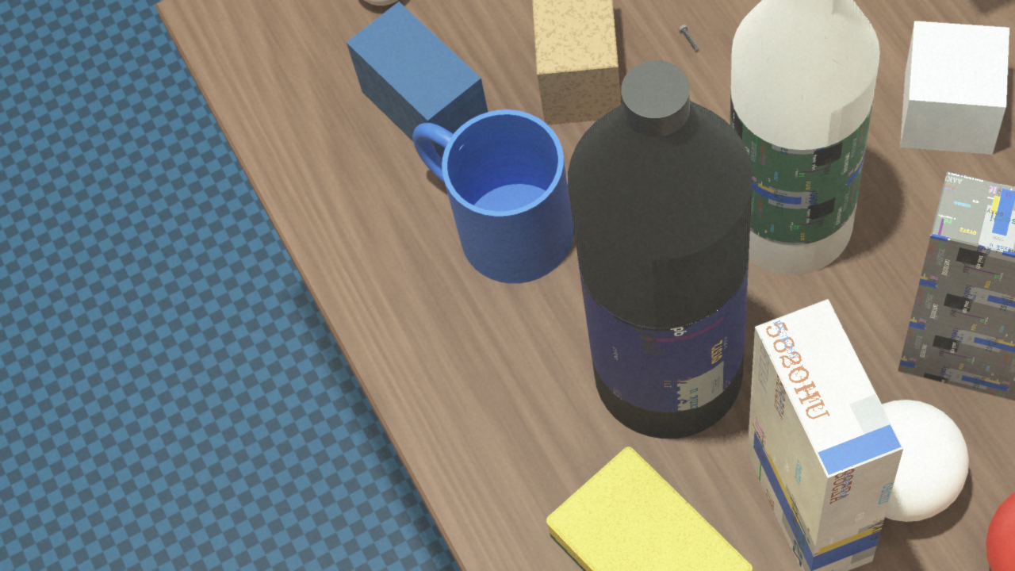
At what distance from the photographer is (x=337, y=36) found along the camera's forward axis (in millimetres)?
1194

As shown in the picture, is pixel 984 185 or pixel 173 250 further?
pixel 173 250

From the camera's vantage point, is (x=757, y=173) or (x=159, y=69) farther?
(x=159, y=69)

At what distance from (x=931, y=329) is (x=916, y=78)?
17.0 centimetres

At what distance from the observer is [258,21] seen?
3.956ft

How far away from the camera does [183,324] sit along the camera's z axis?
73.38 inches

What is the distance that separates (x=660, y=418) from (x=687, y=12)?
0.982 feet

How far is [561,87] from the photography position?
1.110m

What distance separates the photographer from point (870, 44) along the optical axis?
0.918 meters

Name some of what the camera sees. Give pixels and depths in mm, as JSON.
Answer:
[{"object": "box", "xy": [820, 440], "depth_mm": 850}, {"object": "bolt", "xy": [687, 36], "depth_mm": 1163}]

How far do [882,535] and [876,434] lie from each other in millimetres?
179

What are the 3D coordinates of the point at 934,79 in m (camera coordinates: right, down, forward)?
(0.254, -0.122, 1.071)

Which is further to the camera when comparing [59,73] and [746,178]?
[59,73]

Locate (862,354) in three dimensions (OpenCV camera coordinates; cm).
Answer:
(20.9, 4.0, 105.9)

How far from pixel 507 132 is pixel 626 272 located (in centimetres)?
23.4

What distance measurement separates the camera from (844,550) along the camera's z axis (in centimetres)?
96.3

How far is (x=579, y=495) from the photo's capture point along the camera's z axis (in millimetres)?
1010

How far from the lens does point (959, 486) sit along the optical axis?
0.975 m
